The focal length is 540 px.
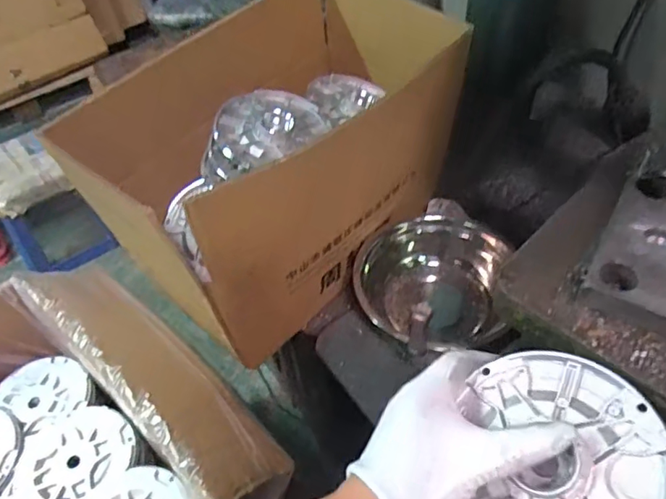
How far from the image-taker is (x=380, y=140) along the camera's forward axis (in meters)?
0.62

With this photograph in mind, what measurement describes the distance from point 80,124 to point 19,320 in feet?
0.93

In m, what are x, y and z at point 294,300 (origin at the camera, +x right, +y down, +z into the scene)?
(-0.051, 0.069, 0.735)

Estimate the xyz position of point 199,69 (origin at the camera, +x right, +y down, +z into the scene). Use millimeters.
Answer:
(-184, -248, 753)

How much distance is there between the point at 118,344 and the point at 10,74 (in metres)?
1.82

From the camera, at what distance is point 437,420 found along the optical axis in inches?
12.72

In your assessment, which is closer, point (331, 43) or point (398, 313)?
point (398, 313)

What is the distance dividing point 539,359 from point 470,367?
0.150 feet

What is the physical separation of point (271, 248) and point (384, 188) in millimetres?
205

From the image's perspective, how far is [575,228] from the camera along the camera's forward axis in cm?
45.6

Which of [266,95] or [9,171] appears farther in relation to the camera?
[9,171]

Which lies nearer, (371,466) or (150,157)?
(371,466)

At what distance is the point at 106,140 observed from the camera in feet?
2.26

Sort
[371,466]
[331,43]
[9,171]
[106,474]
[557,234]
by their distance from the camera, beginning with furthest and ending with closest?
[9,171] → [331,43] → [106,474] → [557,234] → [371,466]

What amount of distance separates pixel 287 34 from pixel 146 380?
52.5cm

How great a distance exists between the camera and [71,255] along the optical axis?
1770mm

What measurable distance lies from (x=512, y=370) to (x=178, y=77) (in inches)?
23.06

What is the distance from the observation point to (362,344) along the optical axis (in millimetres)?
769

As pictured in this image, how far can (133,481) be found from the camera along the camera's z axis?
61.5 cm

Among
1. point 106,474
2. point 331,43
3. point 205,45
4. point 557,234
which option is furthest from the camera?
point 331,43

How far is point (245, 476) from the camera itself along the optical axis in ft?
1.90

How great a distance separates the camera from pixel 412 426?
0.33 m

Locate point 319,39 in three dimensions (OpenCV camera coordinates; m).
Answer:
(-0.020, -0.325, 0.846)
